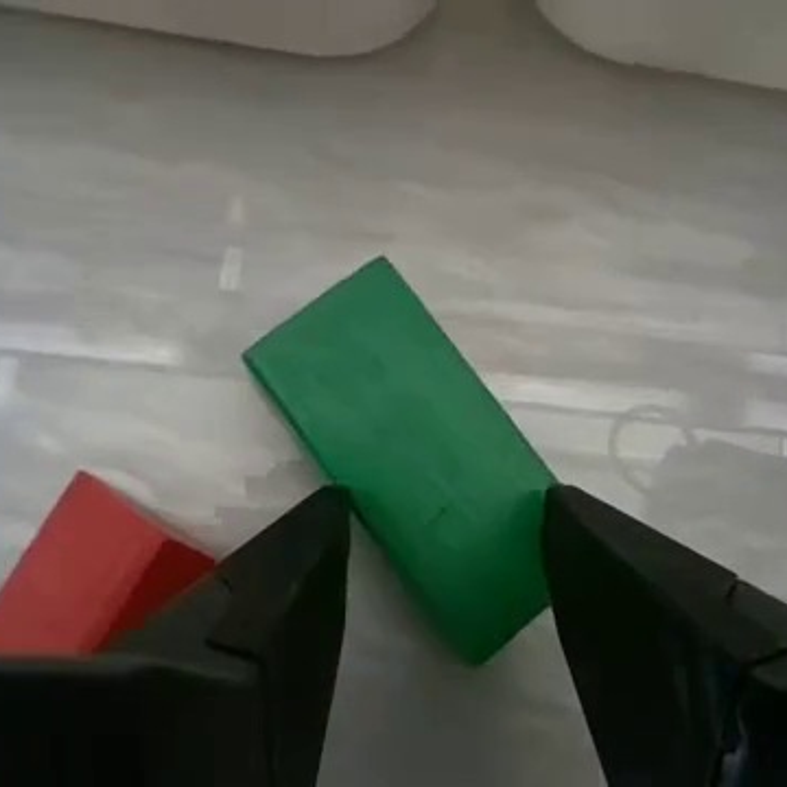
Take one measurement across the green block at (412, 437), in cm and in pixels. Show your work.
Actual size ≈ 5.9 cm
Edges: (315, 302), (538, 613)
Apparent size = sqrt((538 - 315)^2 + (613 - 302)^2) = 383 px
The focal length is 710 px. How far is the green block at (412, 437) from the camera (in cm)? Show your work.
Distance = focal length * actual size / apparent size = 710 * 5.9 / 383 = 10.9 cm
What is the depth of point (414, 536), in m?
0.107
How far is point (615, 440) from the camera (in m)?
0.123
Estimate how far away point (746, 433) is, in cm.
12.5
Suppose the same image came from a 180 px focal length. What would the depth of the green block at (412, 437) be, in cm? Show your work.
Distance = focal length * actual size / apparent size = 180 * 5.9 / 383 = 2.8 cm
